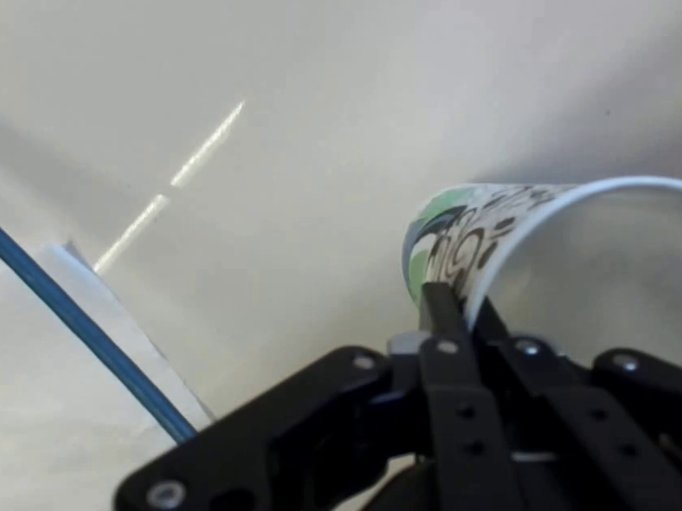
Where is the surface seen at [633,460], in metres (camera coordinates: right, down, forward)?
(0.042, 0.030, 0.086)

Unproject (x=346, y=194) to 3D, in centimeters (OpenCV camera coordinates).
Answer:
(0.2, -2.9, 28.3)

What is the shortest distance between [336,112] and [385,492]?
0.200 metres

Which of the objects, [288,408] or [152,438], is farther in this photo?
[152,438]

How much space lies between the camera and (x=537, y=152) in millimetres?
273

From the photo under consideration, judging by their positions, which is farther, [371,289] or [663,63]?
[371,289]

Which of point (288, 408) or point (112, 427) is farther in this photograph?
point (112, 427)

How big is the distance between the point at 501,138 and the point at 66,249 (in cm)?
21.8

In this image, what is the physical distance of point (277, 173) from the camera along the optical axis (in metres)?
0.277

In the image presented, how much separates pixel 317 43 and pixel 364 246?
9.9 centimetres

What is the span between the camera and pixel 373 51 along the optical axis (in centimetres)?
25.0

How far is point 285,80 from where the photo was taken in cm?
25.5

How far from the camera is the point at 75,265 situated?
11.85 inches

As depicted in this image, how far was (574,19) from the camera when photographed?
24.4cm

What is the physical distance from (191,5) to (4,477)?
1.045 feet

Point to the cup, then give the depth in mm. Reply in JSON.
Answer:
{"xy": [467, 234], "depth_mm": 184}

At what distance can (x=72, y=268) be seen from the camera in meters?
0.302

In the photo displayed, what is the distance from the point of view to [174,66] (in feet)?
0.829
